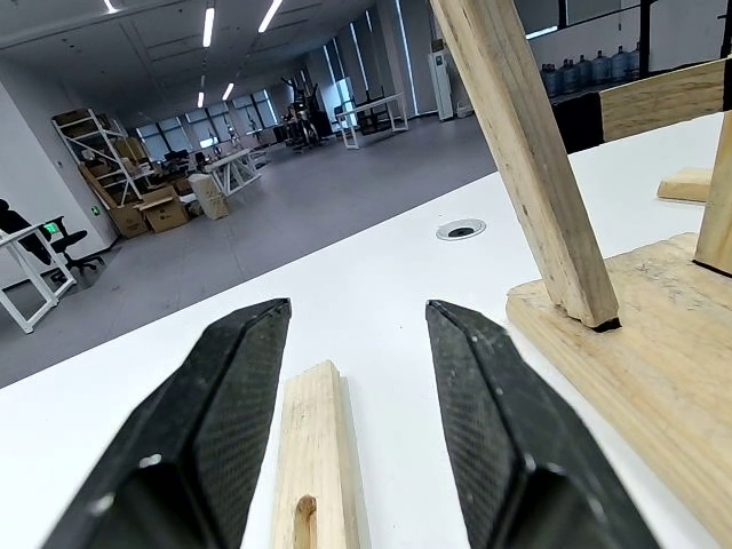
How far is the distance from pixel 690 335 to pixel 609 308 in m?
0.037

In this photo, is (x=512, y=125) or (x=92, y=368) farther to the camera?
(x=92, y=368)

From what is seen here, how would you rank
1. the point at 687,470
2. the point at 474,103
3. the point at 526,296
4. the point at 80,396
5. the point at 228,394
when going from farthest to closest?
the point at 80,396, the point at 526,296, the point at 474,103, the point at 687,470, the point at 228,394

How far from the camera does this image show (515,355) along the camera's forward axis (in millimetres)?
68

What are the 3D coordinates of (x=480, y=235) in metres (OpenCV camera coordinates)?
(0.132, -0.066, 0.397)

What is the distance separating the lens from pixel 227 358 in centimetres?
6.7

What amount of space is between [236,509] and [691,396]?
18.2 cm

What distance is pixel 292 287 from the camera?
1.356ft

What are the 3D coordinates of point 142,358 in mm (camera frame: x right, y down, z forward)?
(-235, 70, 367)

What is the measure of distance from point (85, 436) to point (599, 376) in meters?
0.369

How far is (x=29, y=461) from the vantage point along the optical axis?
0.272m

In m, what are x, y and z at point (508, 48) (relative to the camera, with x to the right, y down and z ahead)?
(0.059, -0.101, 0.143)

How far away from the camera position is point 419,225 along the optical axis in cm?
47.2

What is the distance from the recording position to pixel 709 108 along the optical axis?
0.168 m

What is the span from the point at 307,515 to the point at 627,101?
248mm

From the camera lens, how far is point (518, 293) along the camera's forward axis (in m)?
0.240

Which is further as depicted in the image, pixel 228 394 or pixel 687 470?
pixel 687 470

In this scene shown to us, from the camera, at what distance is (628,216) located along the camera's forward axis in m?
0.343

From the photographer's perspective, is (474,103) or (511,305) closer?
(474,103)

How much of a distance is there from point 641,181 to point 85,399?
63.2 cm

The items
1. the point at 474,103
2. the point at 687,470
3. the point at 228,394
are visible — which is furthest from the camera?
the point at 474,103

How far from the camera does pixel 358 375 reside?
0.255m

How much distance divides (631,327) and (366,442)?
0.161 m
